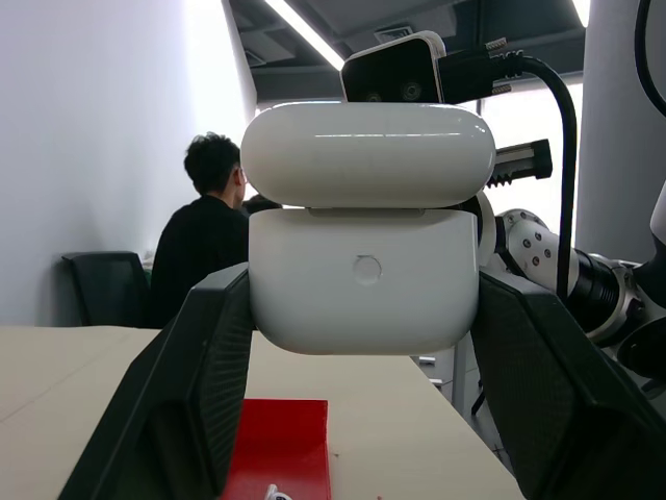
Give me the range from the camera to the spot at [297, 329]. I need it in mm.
Roughly 86 mm.
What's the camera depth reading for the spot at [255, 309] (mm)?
Roughly 89 mm.
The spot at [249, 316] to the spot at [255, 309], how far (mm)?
Roughly 2 mm.
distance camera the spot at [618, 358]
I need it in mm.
Roughly 279 mm.
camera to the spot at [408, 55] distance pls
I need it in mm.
Roughly 178 mm.
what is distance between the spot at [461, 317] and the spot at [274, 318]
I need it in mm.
Roughly 39 mm.
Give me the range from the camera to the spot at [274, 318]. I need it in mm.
Roughly 86 mm.
